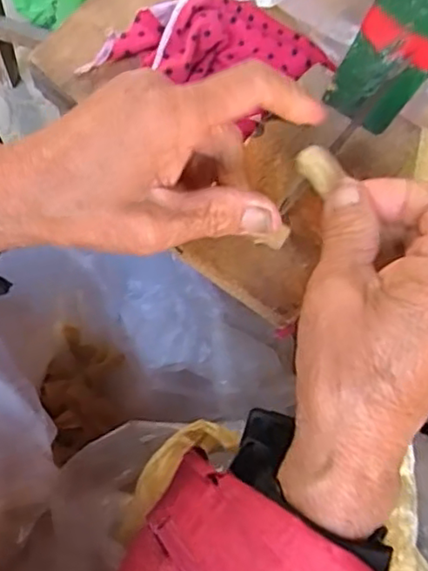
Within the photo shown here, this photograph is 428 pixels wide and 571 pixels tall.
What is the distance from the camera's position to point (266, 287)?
0.33 metres

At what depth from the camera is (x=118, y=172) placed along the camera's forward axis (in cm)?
24.3

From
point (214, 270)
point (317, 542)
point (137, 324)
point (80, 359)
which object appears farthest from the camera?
point (80, 359)

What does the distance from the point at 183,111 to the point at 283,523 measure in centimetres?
16.3

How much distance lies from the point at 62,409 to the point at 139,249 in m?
0.35

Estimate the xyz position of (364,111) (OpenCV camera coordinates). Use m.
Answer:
(0.078, -0.092, 0.342)

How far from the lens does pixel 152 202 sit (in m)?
0.26

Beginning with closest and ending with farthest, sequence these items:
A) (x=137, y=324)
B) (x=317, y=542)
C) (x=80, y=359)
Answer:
(x=317, y=542) < (x=137, y=324) < (x=80, y=359)

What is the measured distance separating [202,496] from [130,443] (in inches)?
5.35

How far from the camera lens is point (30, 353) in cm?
50.7

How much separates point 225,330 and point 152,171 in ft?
0.82

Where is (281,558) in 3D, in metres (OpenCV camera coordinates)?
(0.024, 0.102, 0.237)

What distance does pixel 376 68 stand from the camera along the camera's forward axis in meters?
0.31

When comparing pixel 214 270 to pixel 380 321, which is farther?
pixel 214 270

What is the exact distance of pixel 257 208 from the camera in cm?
26.4

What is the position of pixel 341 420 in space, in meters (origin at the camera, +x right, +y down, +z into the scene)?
(0.047, 0.051, 0.242)

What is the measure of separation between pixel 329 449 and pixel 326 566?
41 mm

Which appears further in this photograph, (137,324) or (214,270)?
(137,324)

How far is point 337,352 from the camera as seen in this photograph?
24.3 cm

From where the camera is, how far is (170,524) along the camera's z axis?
277mm

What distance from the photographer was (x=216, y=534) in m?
0.25
